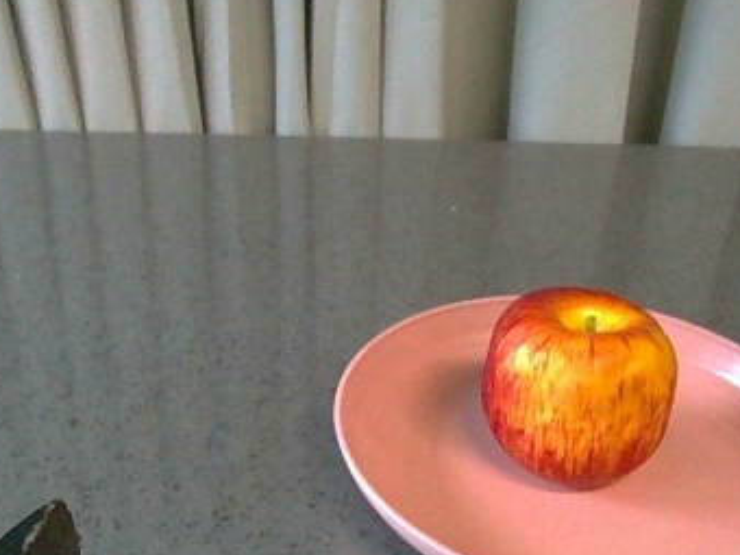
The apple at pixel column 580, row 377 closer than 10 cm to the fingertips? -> No.
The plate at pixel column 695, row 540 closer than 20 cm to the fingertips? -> No.
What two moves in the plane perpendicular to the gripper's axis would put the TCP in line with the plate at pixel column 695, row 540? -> Right by 11.5 cm and down by 15.0 cm.
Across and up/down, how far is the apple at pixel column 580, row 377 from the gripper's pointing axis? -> Right by 7.1 cm and down by 9.4 cm.
